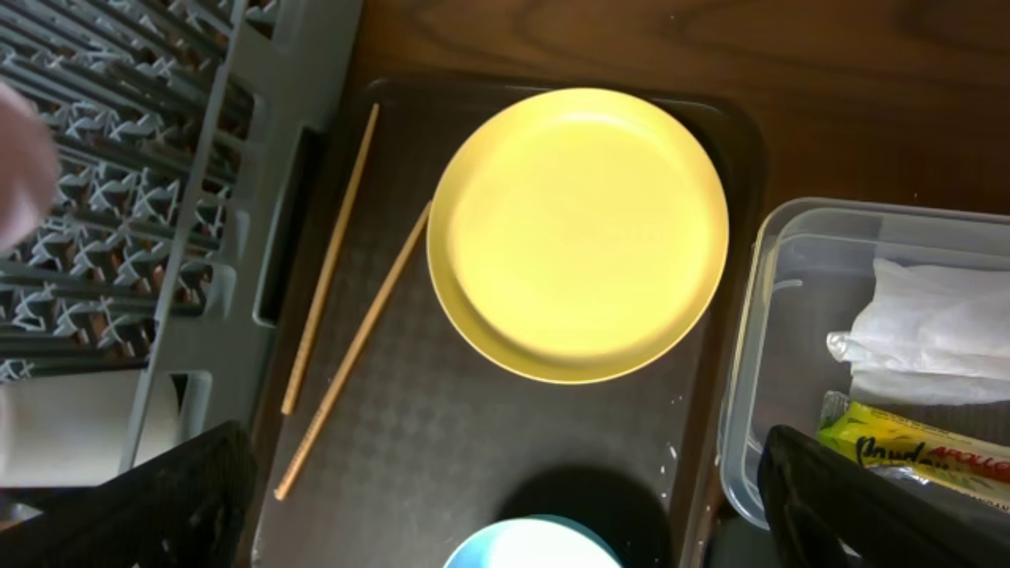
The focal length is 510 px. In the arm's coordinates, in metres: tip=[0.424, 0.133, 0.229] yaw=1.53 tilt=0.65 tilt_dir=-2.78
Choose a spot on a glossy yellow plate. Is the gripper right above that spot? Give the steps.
Glossy yellow plate: pixel (579, 226)
Where the gripper would land: (609, 399)
Gap right in the image ≈ -0.016 m
Gap up in the image ≈ 0.110 m
Image right, in the arm's axes = (cos(yaw), sin(yaw)) = (cos(1.53), sin(1.53)) = (0.041, 0.999)
Image up, in the arm's axes = (-sin(yaw), cos(yaw)) = (-0.999, 0.041)
Move = gap right * image right + gap up * image up = -0.016 * (0.041, 0.999) + 0.110 * (-0.999, 0.041) = (-0.111, -0.011) m
Target = tip + move = (0.424, 0.133) + (-0.111, -0.011) = (0.313, 0.122) m
Length of the move = sqrt((-0.111)^2 + (-0.011)^2) = 0.112 m
Lined up (within 0.02 m)? 0.112 >= 0.02, so no
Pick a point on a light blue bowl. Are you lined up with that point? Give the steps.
Light blue bowl: pixel (542, 541)
Where the gripper would land: (609, 399)
Gap right in the image ≈ -0.040 m
Gap up in the image ≈ -0.084 m
Image right, in the arm's axes = (cos(yaw), sin(yaw)) = (cos(1.53), sin(1.53)) = (0.041, 0.999)
Image up, in the arm's axes = (-sin(yaw), cos(yaw)) = (-0.999, 0.041)
Move = gap right * image right + gap up * image up = -0.040 * (0.041, 0.999) + (-0.084) * (-0.999, 0.041) = (0.082, -0.043) m
Target = tip + move = (0.424, 0.133) + (0.082, -0.043) = (0.506, 0.090) m
Length of the move = sqrt(0.082^2 + (-0.043)^2) = 0.093 m
Lined up (within 0.02 m)? 0.093 >= 0.02, so no
